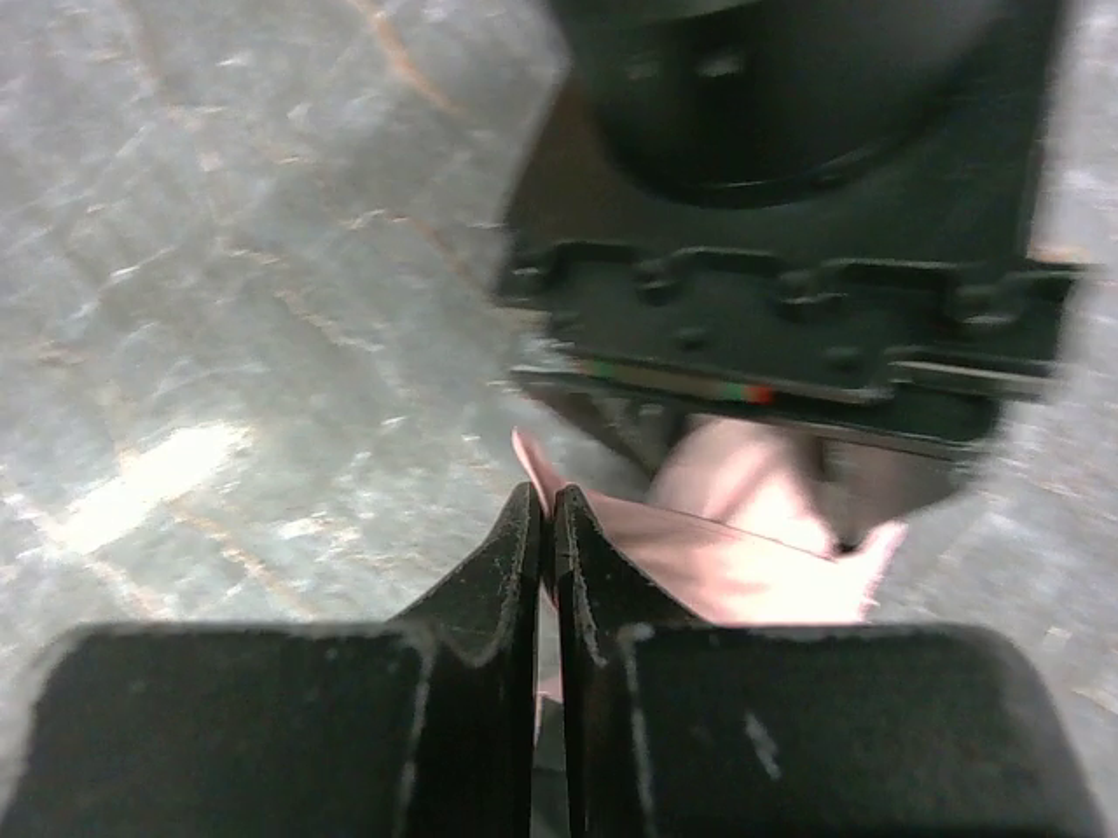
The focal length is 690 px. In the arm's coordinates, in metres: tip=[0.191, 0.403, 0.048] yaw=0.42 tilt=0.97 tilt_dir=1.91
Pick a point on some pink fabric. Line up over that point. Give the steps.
Pink fabric: pixel (727, 533)
Where the gripper would land: (530, 497)
Error right in the picture: about 0.038 m
Error up in the picture: about -0.007 m
Picture right, in the arm's axes = (cos(yaw), sin(yaw)) = (cos(0.42), sin(0.42)) = (0.913, 0.408)
Picture up, in the arm's axes = (-sin(yaw), cos(yaw)) = (-0.408, 0.913)
Move = error right * picture right + error up * picture up = 0.038 * (0.913, 0.408) + (-0.007) * (-0.408, 0.913) = (0.038, 0.009) m
Target = tip + move = (0.191, 0.403) + (0.038, 0.009) = (0.229, 0.412) m
Length of the move = sqrt(0.038^2 + 0.009^2) = 0.039 m
Lined up to begin with (within 0.02 m)? 0.039 >= 0.02, so no
